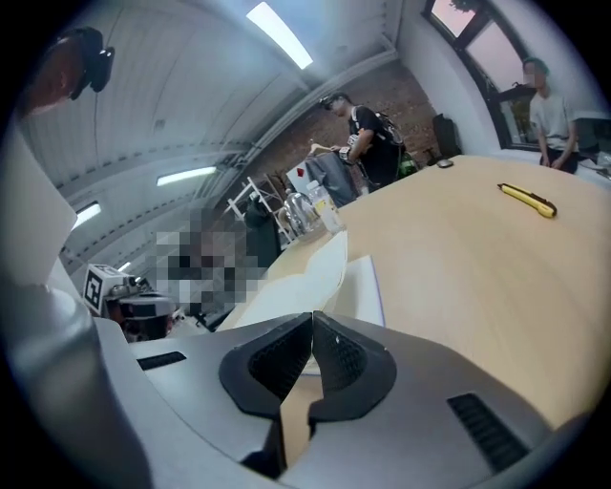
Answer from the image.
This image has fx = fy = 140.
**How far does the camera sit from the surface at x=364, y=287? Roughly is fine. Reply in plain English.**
From the lens, the surface at x=364, y=287 is about 21 centimeters away.

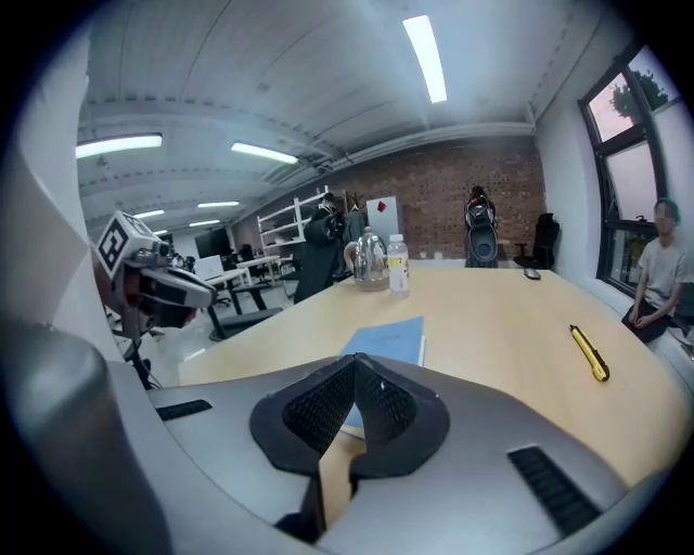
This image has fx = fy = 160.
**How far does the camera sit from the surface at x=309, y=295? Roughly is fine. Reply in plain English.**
From the lens, the surface at x=309, y=295 is about 94 centimeters away.

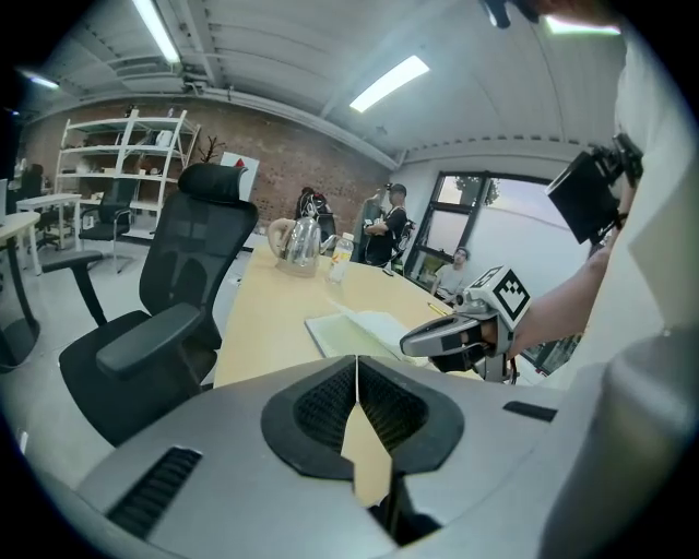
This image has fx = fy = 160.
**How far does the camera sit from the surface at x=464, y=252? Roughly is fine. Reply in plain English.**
From the lens, the surface at x=464, y=252 is about 185 centimeters away.

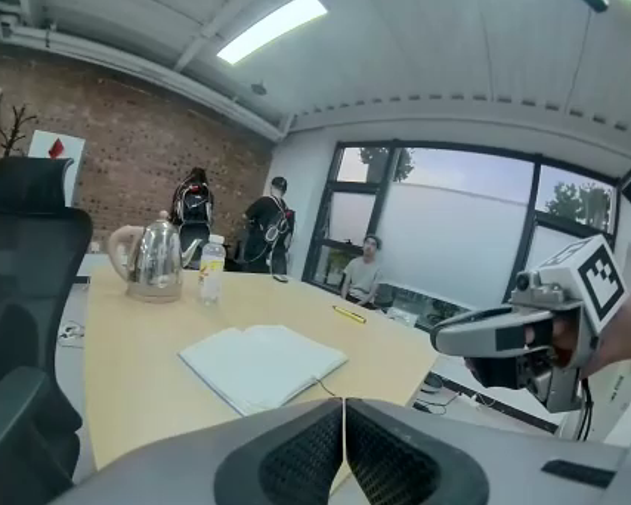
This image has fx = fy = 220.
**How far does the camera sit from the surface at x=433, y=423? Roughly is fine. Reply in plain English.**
From the lens, the surface at x=433, y=423 is about 6 centimeters away.

